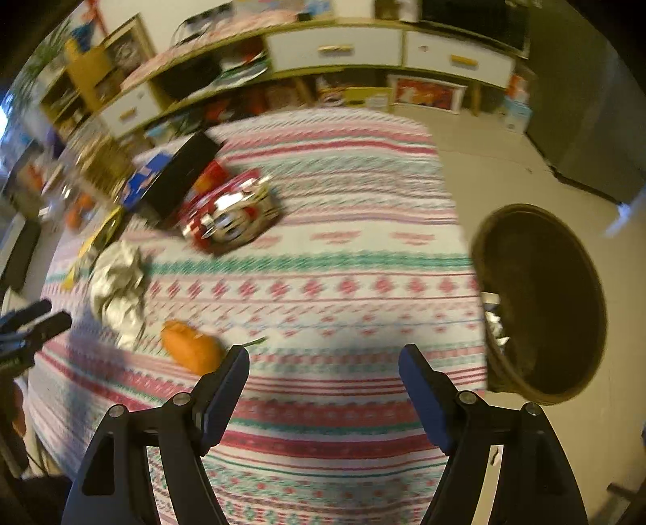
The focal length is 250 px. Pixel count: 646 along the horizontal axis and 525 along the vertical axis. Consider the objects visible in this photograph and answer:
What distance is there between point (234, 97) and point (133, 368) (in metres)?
1.041

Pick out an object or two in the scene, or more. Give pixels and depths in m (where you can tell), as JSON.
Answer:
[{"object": "brown bin", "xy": [544, 299]}, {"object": "orange peel", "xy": [189, 349], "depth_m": 0.159}, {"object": "cloth", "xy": [343, 282], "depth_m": 0.197}]

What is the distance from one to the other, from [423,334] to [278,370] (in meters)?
0.112

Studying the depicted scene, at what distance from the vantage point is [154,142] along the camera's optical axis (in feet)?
2.892

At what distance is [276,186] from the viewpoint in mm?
247

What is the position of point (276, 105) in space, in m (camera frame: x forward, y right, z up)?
(0.867, -0.209, 0.776)

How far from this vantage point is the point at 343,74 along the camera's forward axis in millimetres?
704

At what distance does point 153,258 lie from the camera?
0.764 feet

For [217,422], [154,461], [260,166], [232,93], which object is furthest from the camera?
[232,93]

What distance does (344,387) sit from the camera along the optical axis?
166 millimetres

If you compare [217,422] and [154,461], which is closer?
[217,422]

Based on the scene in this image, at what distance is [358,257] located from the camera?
204 millimetres

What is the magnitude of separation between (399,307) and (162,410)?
16.9 centimetres

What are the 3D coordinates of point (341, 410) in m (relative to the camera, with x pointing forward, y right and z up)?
(0.160, 0.012, -0.089)

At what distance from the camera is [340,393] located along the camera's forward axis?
0.164 metres

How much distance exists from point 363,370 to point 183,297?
6.81 inches

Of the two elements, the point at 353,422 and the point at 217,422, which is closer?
the point at 217,422

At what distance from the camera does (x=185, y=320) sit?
0.653 ft
